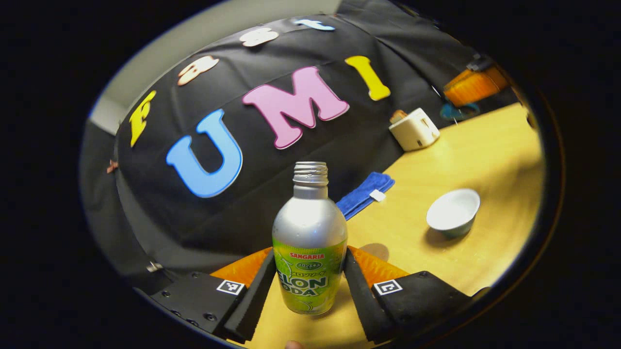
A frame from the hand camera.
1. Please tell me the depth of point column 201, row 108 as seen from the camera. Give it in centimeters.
I'd say 35.2 centimeters.
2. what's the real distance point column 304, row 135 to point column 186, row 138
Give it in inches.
It comes to 15.1 inches.
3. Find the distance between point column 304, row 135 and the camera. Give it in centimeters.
The camera is 41.6 centimeters from point column 304, row 135.
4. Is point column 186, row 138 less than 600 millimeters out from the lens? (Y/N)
Y
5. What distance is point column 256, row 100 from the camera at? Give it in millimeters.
376 millimeters from the camera.
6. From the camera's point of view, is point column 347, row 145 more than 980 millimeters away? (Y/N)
N
